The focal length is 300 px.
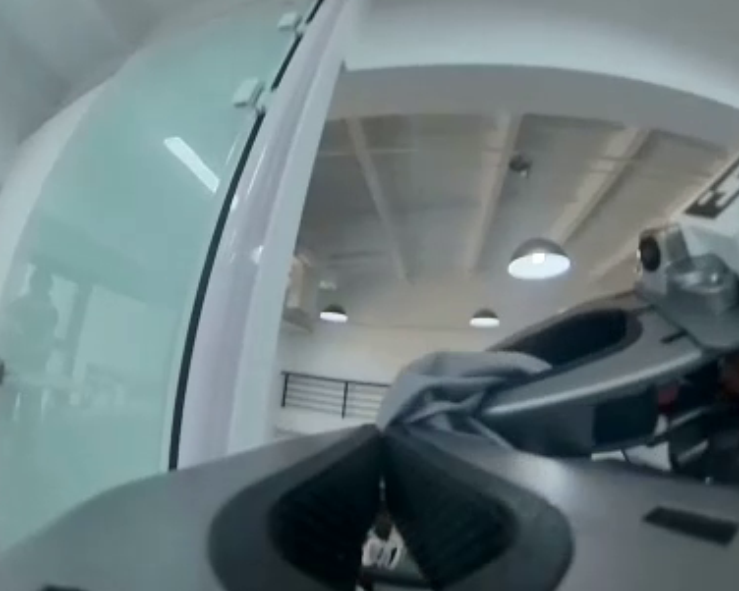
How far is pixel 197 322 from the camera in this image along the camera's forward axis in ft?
1.380

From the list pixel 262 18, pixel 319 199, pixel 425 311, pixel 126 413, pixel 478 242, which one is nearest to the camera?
pixel 126 413

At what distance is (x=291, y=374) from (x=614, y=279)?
6.984m

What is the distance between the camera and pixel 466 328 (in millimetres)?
5507

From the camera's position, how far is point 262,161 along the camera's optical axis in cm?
49.5

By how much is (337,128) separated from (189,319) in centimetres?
267.2

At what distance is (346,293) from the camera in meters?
6.112

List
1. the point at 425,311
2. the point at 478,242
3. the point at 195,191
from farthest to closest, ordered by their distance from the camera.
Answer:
the point at 425,311 → the point at 478,242 → the point at 195,191

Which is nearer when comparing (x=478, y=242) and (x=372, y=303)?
(x=478, y=242)

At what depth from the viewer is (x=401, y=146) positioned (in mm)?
2863

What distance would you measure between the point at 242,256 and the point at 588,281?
257.50 inches

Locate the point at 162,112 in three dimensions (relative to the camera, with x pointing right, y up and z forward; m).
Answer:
(-0.541, 0.461, 0.602)

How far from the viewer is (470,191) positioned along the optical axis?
343.3 cm

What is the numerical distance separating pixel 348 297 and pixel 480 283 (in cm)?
267.9

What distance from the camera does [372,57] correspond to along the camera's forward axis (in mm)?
817

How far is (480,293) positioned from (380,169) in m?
3.443

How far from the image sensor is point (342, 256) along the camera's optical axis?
5340 mm

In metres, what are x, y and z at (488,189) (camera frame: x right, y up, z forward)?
(1.454, 1.301, 3.329)

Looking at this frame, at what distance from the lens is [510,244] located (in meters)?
4.562

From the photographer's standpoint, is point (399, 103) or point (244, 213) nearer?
point (244, 213)

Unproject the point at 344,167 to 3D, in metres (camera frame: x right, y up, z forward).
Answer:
(-0.287, 1.439, 3.162)

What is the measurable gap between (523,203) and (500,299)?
2.352 m

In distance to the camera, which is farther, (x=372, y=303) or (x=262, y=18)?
(x=372, y=303)
